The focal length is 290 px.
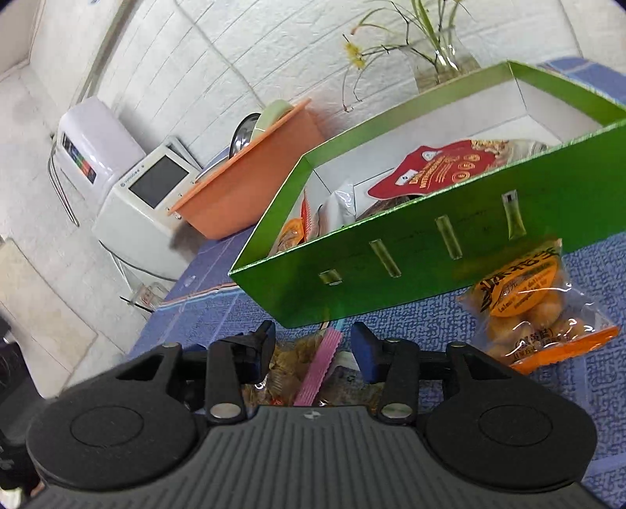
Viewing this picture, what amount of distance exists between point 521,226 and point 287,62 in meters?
0.555

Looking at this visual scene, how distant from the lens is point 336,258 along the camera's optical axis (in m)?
0.163

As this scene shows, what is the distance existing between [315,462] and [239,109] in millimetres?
705

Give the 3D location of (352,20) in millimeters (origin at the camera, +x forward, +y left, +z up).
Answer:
(397, -69, 421)

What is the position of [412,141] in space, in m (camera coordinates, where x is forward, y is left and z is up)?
(0.298, -0.110, 0.127)

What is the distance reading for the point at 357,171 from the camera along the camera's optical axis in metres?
0.342

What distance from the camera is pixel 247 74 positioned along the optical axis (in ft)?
1.767

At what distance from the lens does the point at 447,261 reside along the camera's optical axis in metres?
0.146

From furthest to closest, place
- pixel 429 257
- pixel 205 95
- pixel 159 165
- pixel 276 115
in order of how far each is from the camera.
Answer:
pixel 159 165 → pixel 205 95 → pixel 276 115 → pixel 429 257

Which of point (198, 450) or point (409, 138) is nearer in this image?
point (198, 450)

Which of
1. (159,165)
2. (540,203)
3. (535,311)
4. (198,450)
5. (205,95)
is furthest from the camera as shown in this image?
(159,165)

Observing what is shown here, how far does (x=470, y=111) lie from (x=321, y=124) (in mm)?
380

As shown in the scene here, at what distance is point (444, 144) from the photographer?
288 mm

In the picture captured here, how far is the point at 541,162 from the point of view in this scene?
94 mm

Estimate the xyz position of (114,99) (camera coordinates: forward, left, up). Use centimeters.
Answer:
(67.4, 64.2, 50.0)

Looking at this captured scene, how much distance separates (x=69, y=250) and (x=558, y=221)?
1256 mm

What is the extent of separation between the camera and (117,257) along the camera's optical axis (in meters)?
0.867

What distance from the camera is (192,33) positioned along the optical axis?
48.1 cm

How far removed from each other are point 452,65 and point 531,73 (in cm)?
17.5

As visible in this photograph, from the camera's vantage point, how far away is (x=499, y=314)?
0.094 m

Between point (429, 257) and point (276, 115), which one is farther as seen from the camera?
point (276, 115)

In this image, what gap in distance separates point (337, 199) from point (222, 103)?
1.775 feet
